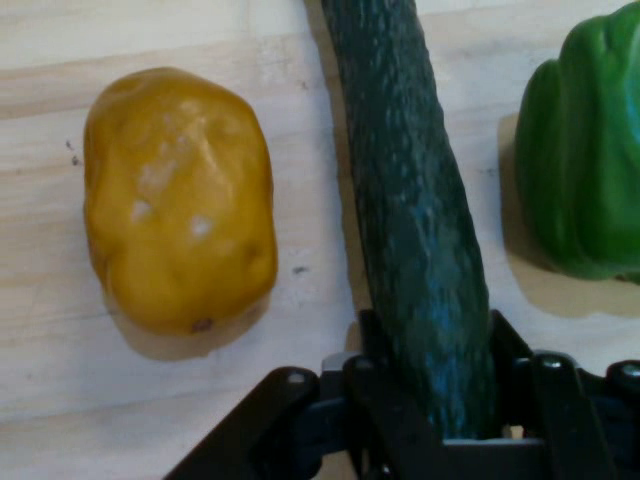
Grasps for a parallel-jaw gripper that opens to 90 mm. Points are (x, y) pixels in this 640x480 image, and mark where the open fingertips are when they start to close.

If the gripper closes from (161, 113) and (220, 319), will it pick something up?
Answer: No

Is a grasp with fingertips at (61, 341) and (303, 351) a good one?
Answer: No

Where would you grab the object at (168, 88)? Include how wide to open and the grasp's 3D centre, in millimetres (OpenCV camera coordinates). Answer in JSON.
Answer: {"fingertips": [[68, 221], [307, 198]], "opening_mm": 79, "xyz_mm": [-44, -10, 202]}

